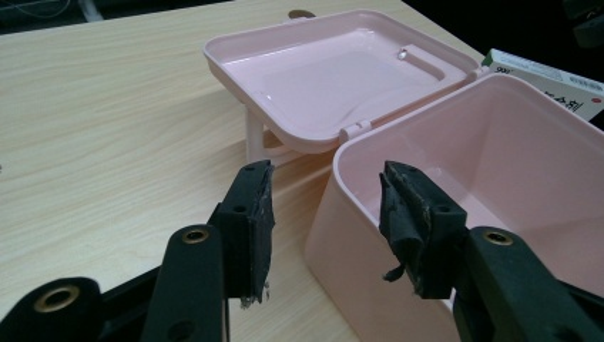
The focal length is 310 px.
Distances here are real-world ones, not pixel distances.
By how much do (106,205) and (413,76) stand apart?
12.18 inches

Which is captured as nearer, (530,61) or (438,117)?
(438,117)

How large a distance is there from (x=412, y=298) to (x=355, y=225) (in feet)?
0.153

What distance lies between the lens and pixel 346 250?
19.3 cm

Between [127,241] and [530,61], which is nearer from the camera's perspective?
[127,241]

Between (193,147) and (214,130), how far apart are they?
0.033m

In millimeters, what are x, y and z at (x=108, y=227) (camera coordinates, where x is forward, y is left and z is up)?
(257, 161, -48)

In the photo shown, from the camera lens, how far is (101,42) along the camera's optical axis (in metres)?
0.402

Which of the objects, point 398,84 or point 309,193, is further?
point 309,193

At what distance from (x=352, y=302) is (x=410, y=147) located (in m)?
0.131

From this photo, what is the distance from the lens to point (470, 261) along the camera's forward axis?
0.068 meters

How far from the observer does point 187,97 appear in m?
0.364

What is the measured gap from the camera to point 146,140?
1.042 ft

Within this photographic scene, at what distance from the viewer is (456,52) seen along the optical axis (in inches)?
11.70

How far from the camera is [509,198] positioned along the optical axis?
0.307 meters

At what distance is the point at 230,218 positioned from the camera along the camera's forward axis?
0.243ft

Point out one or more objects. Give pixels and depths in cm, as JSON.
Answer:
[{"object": "pink box", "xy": [499, 178], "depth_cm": 30.8}]

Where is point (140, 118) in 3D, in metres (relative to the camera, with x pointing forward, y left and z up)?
(0.334, 0.174, 0.056)
